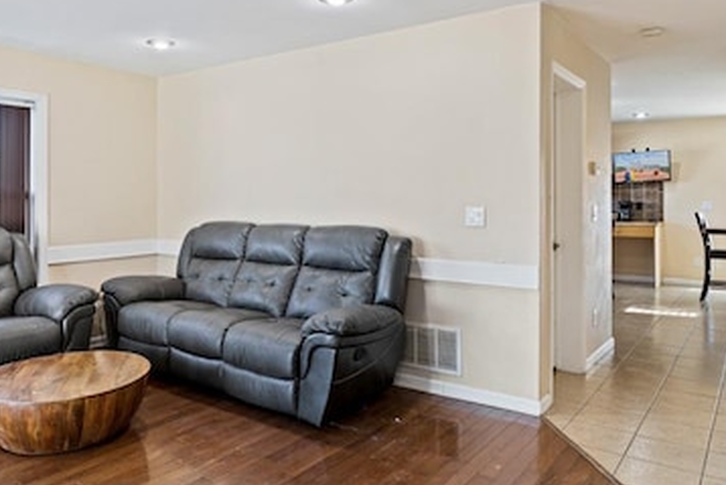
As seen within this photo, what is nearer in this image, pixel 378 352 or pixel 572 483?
pixel 572 483

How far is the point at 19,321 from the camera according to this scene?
3615 millimetres

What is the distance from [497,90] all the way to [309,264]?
5.55ft

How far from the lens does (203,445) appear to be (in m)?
3.08

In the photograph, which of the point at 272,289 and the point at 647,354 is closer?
the point at 272,289

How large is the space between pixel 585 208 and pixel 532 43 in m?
1.42

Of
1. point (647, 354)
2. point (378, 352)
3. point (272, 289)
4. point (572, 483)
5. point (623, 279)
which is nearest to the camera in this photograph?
point (572, 483)

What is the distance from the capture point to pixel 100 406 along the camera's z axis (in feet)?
9.42

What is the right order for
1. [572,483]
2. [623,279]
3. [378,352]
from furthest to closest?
1. [623,279]
2. [378,352]
3. [572,483]

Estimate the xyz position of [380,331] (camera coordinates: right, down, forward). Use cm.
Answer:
(9, 50, 344)

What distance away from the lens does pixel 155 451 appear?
9.79ft

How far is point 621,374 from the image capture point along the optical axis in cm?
441

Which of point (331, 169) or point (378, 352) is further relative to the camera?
point (331, 169)

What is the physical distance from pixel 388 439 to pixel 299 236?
156cm

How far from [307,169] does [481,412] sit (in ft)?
6.84

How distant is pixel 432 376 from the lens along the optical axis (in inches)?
155

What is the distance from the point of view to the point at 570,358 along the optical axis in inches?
174

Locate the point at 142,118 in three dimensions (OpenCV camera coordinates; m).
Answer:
(-2.05, -1.15, 5.22)

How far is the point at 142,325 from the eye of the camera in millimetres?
3992

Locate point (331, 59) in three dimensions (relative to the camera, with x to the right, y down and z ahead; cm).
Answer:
(-24, -136, 422)

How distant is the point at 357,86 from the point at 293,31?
594mm

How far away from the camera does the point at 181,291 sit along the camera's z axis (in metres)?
4.51

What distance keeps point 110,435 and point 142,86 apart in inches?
131
